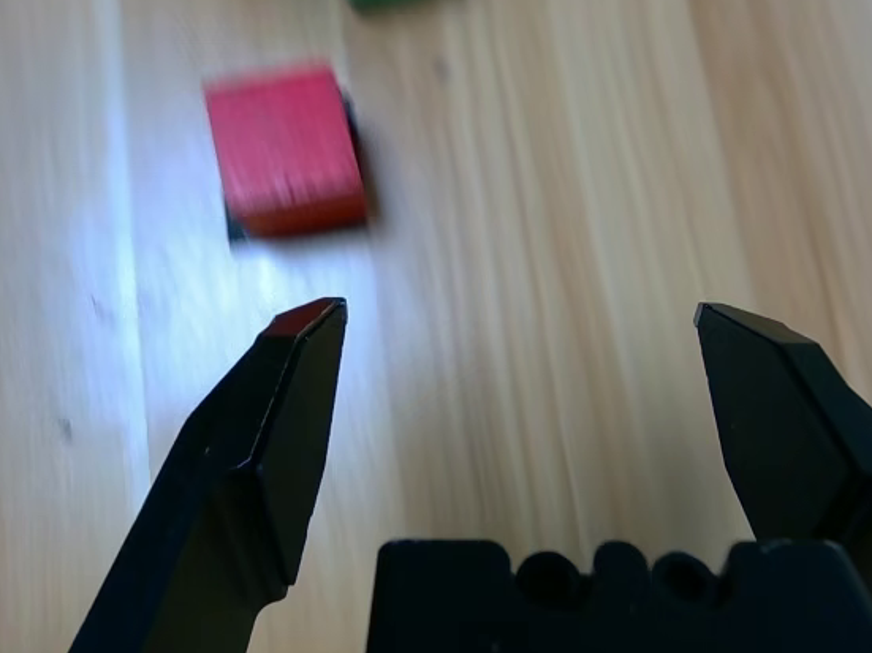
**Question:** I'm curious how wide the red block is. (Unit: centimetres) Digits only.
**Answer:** 3.9

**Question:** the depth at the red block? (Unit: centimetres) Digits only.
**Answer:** 18.6

